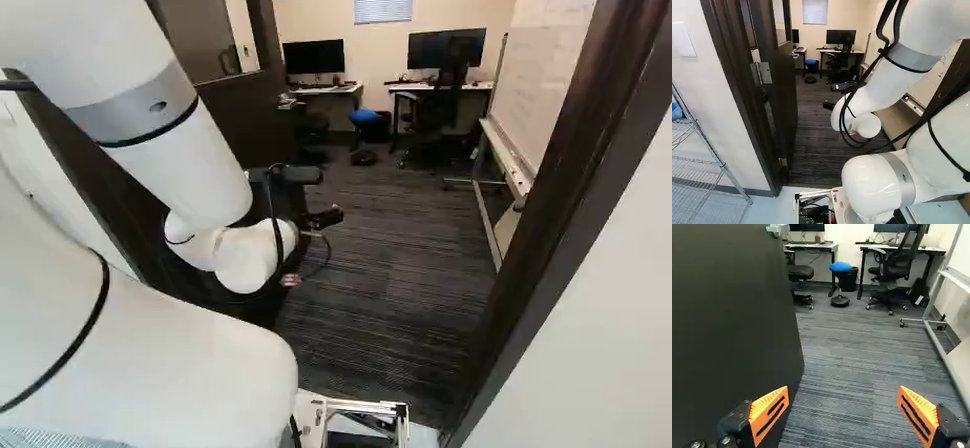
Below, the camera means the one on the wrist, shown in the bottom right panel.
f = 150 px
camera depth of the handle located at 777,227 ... 27.6 in
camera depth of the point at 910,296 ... 104.8 in
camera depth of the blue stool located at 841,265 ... 86.6 in
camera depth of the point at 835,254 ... 120.0 in
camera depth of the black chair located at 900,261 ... 75.8 in
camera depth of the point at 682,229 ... 14.2 in
